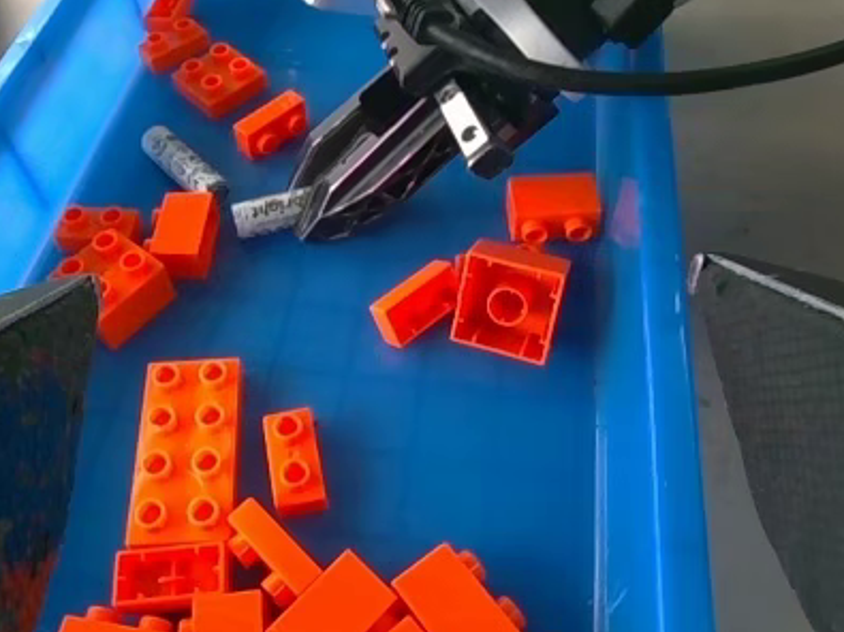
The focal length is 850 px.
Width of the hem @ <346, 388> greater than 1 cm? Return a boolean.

No hem in view, so I can't say.

